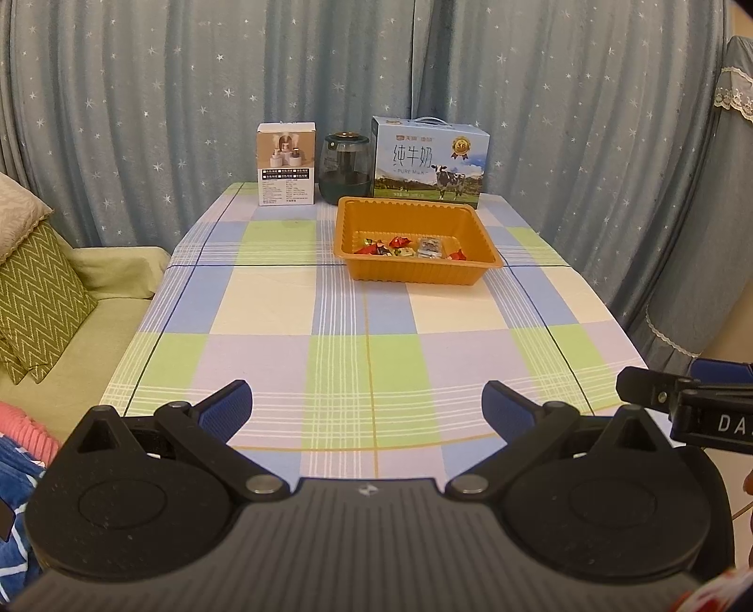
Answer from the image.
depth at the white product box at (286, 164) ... 29.4 inches
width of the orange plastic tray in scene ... 10.7 inches
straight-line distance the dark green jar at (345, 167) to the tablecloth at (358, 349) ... 19.1 inches
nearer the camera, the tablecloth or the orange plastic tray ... the tablecloth
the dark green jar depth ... 30.4 inches
